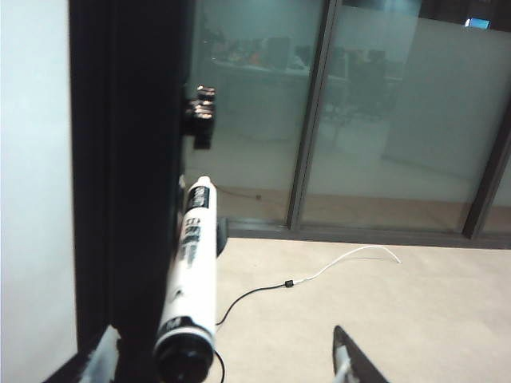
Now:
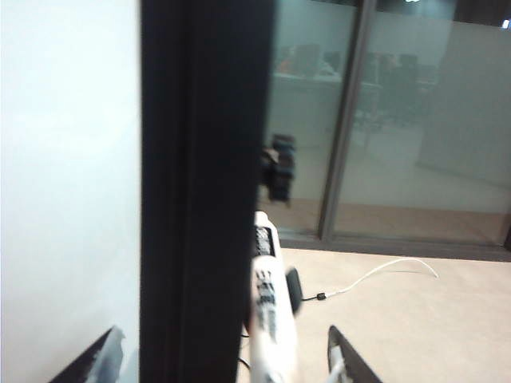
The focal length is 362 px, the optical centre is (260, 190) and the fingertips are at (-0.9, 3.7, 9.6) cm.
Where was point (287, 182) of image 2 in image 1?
[210, 131]
